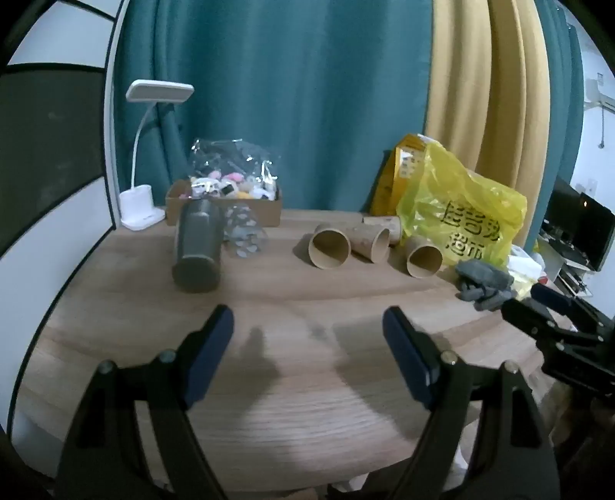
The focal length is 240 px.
(1) How wide do my fingers need to spread to hold the paper cup seen at (329,245)?
a) 0.149 m
b) 0.079 m
Solution: b
(2) How much is the distance from the grey metal tumbler seen at (199,235) to the yellow bag seen at (471,215)?
a) 1.193 m
b) 0.550 m
Solution: b
(3) What's the range from the camera to the yellow bag seen at (471,215)?
a) 0.206 m
b) 0.443 m
Solution: b
(4) how far away is the white desk lamp seen at (139,214) from the paper cup seen at (329,245)
a) 3.286 m
b) 0.427 m
c) 1.664 m
d) 0.843 m
Solution: b
